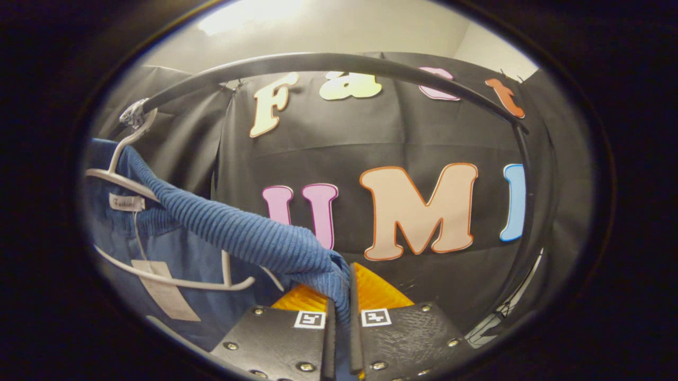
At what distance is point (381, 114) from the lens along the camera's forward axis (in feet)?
1.554

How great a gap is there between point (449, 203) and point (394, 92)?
45.8 centimetres

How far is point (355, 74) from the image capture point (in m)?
0.520

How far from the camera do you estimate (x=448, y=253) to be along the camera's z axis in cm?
38.7

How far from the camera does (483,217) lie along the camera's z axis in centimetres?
36.7

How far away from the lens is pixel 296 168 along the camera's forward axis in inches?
20.59

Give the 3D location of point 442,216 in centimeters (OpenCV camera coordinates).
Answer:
(27.4, 6.7, 39.2)

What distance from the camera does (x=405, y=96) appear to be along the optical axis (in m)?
0.467

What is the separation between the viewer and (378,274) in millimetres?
436

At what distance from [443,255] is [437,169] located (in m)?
0.279

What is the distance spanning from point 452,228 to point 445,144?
0.907 feet

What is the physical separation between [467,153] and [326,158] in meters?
0.436

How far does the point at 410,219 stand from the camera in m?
0.408

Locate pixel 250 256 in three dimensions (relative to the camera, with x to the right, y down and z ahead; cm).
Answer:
(-5.3, 4.2, 8.4)

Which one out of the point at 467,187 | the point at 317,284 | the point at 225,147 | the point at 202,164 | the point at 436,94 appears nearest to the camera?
the point at 317,284

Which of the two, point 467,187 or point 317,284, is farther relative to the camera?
point 467,187

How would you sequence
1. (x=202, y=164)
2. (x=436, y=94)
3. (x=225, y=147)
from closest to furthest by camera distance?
(x=436, y=94)
(x=202, y=164)
(x=225, y=147)

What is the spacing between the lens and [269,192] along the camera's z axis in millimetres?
550

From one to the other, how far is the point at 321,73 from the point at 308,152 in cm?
46.1

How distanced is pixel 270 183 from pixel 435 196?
1.705 feet

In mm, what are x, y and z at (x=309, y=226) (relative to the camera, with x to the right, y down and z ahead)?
(-93, 108, 497)

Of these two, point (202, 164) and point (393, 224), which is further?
point (202, 164)
